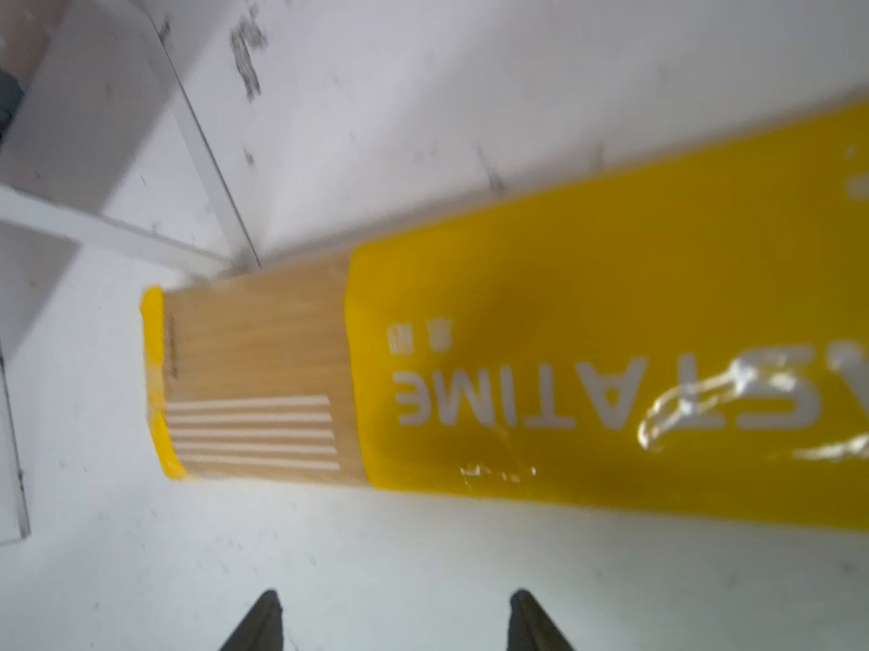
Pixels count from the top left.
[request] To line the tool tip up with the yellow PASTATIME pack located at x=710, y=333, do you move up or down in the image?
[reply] Up
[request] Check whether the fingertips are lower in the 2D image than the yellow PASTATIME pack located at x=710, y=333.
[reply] Yes
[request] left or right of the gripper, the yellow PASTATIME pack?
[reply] Right
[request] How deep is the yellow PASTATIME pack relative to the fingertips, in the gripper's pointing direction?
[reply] 2.2 centimeters
